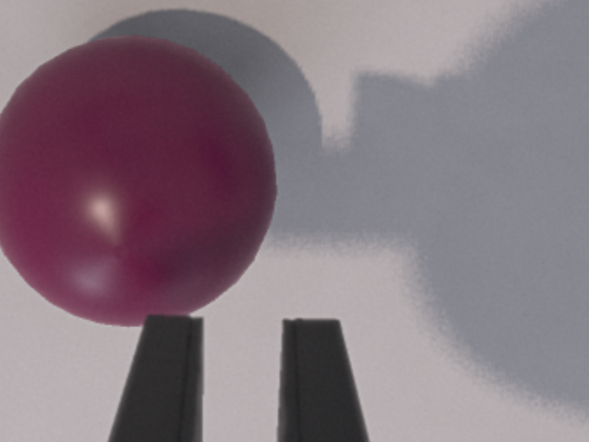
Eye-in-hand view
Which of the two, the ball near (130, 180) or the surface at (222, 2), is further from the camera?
The surface at (222, 2)
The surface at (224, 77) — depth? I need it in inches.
5.6 inches
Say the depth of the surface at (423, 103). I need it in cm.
16.8 centimetres
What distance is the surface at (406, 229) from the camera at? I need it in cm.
17.8 centimetres
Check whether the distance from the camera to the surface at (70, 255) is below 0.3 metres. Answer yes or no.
Yes
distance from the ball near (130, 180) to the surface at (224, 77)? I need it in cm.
2.2 centimetres
